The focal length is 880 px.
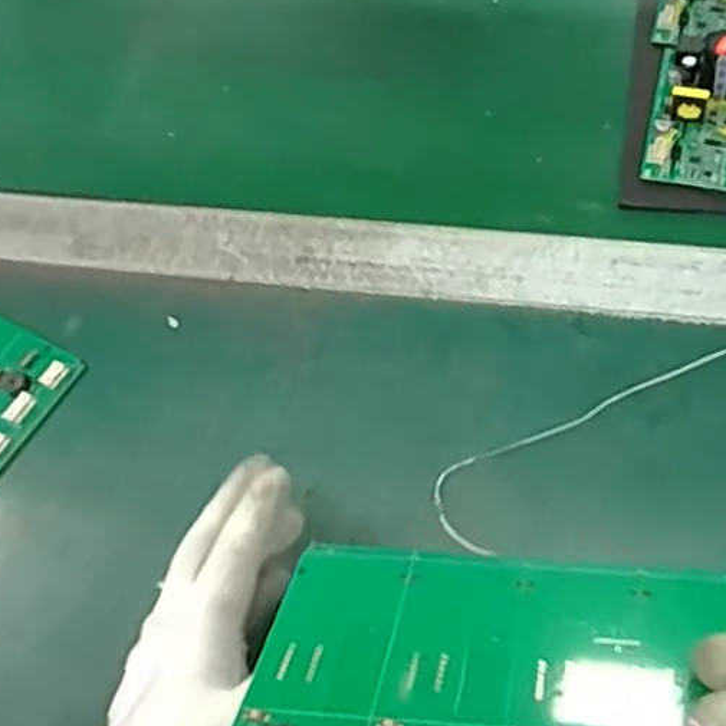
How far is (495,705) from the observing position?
0.318 meters

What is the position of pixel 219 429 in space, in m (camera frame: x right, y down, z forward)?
(-0.072, 0.034, 0.518)

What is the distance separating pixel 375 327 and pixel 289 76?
231 mm

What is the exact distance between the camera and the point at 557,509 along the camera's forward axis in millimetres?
444

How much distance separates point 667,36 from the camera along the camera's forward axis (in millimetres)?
560

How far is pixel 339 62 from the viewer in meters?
0.641

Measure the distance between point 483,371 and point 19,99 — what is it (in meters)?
0.416

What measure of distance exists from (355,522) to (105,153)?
330 mm

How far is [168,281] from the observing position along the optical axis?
0.571 meters

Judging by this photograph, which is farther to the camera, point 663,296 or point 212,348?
point 212,348

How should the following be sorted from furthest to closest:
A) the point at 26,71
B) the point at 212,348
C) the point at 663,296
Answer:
the point at 26,71 → the point at 212,348 → the point at 663,296

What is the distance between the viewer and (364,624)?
353mm

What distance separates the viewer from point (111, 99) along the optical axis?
665mm

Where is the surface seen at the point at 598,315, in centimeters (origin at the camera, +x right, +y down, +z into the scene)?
(13.5, -2.7, 48.8)

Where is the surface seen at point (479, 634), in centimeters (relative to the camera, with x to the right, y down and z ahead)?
(4.6, 10.1, 34.0)

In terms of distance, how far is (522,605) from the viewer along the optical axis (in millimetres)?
347

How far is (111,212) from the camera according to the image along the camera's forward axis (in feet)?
1.999

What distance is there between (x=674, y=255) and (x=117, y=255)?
1.127 feet

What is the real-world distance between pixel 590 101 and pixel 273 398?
10.98 inches

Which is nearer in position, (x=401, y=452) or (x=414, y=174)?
(x=401, y=452)

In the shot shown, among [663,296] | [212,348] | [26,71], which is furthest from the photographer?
[26,71]

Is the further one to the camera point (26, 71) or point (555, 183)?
point (26, 71)

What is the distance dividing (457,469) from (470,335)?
0.078 m
